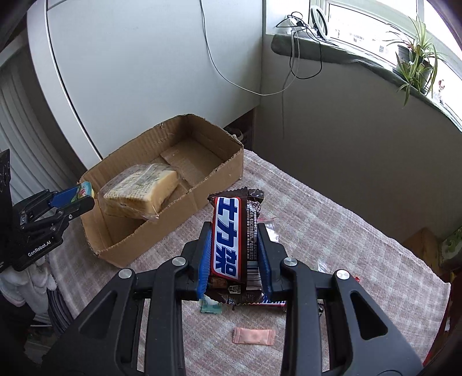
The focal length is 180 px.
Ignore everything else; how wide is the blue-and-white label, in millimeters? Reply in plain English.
The width across the blue-and-white label works out to 15mm.
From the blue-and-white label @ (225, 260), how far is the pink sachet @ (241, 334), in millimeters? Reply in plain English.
The actual distance between the blue-and-white label @ (225, 260) and the pink sachet @ (241, 334) is close to 146mm.
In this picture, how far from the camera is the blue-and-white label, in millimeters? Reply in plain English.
The blue-and-white label appears at a camera distance of 93mm.
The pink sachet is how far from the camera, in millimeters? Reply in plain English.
The camera is separated from the pink sachet by 151mm.
